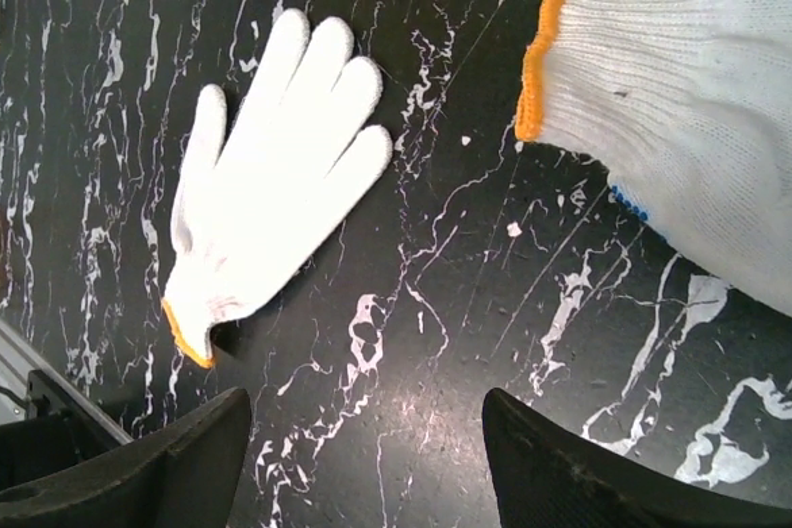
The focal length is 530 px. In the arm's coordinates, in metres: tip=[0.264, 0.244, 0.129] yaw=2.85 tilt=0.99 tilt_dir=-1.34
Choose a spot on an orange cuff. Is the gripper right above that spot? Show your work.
Orange cuff: pixel (529, 115)
Where the gripper would land: (521, 362)
Offset right in the picture ≈ 0.020 m
Offset up in the picture ≈ 0.095 m
Picture right, in the arm's axes = (cos(yaw), sin(yaw)) = (cos(2.85), sin(2.85)) = (-0.958, 0.287)
Picture up, in the arm's axes = (-sin(yaw), cos(yaw)) = (-0.287, -0.958)
Move = offset right × picture right + offset up × picture up = 0.020 × (-0.958, 0.287) + 0.095 × (-0.287, -0.958) = (-0.046, -0.085) m
New position = tip + move = (0.264, 0.244) + (-0.046, -0.085) = (0.218, 0.159) m
Distance to move = √((-0.046)² + (-0.085)²) = 0.097 m
Lined up (within 0.02 m)? 0.097 ≥ 0.02, so no
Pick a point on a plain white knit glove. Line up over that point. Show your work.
Plain white knit glove: pixel (261, 195)
Where the gripper would land: (521, 362)
Offset right in the picture ≈ -0.159 m
Offset up in the picture ≈ 0.092 m
Picture right, in the arm's axes = (cos(yaw), sin(yaw)) = (cos(2.85), sin(2.85)) = (-0.958, 0.287)
Picture up, in the arm's axes = (-sin(yaw), cos(yaw)) = (-0.287, -0.958)
Move = offset right × picture right + offset up × picture up = -0.159 × (-0.958, 0.287) + 0.092 × (-0.287, -0.958) = (0.126, -0.134) m
New position = tip + move = (0.264, 0.244) + (0.126, -0.134) = (0.390, 0.110) m
Distance to move = √(0.126² + (-0.134)²) = 0.184 m
Lined up already (within 0.02 m)? 0.184 ≥ 0.02, so no
